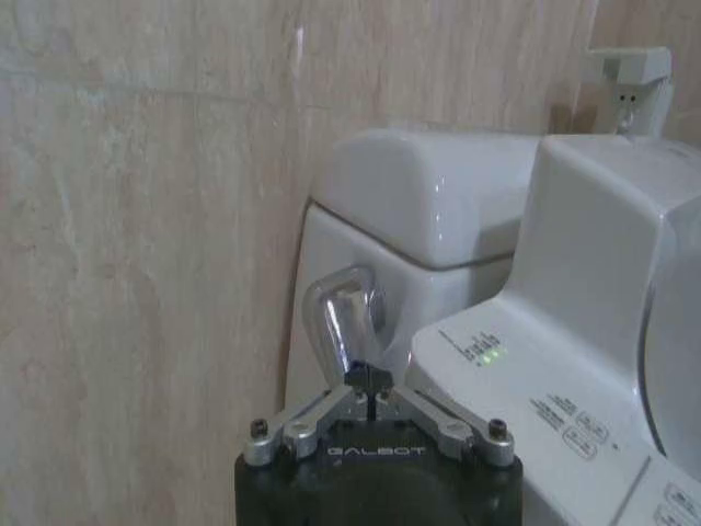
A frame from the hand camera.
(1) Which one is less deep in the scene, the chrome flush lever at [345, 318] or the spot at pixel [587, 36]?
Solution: The chrome flush lever at [345, 318].
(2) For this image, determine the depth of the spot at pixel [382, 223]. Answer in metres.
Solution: About 0.258 m.
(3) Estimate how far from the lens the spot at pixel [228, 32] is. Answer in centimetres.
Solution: About 27.9 cm.
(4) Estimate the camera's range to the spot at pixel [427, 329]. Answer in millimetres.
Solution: About 186 mm.
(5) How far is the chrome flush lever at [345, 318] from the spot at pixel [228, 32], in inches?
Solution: About 7.9 in.
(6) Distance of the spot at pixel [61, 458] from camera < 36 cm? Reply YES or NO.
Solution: YES.
